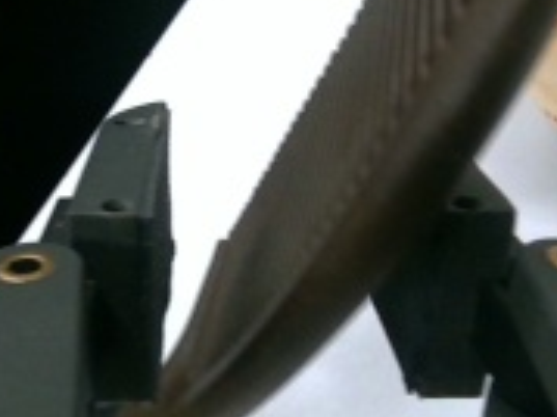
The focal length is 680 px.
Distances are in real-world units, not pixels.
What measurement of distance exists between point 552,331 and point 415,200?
18 mm

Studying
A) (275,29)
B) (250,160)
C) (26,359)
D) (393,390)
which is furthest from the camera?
(275,29)

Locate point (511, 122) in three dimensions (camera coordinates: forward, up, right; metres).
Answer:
(0.277, 0.034, 0.092)

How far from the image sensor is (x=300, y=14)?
439 millimetres

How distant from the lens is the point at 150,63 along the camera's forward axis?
1.809 ft

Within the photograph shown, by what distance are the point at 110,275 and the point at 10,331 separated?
1.7 cm

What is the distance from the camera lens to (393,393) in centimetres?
24.0

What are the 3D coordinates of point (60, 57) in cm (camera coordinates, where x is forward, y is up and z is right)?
(119.8, 27.7, -40.1)

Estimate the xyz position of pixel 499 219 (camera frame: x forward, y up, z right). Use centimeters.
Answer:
(8.0, -0.1, 2.5)

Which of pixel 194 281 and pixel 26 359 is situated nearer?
pixel 26 359

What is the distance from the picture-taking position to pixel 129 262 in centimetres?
7.8

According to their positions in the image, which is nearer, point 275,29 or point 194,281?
point 194,281

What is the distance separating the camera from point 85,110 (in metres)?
1.247

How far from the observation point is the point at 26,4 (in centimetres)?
113.9

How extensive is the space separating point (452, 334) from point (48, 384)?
51mm

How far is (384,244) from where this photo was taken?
0.070 metres

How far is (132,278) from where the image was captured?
79mm

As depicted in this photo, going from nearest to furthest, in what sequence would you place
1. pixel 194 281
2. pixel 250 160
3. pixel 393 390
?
pixel 393 390, pixel 194 281, pixel 250 160

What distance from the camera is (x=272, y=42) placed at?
441 mm

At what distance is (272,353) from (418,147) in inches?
1.61

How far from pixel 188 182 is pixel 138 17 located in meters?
0.962

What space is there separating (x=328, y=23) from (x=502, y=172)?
0.183 metres

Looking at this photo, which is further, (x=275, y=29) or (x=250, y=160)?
(x=275, y=29)
